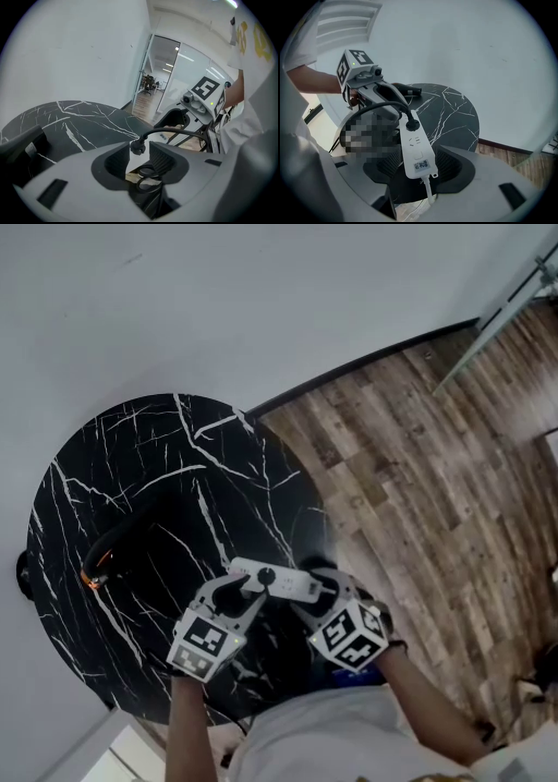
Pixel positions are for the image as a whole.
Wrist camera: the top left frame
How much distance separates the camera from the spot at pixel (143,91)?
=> approximately 3725mm
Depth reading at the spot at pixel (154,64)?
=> approximately 3193mm
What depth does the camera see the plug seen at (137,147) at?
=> approximately 123mm
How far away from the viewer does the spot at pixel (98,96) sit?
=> approximately 667mm
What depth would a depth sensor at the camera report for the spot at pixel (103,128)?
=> approximately 182mm
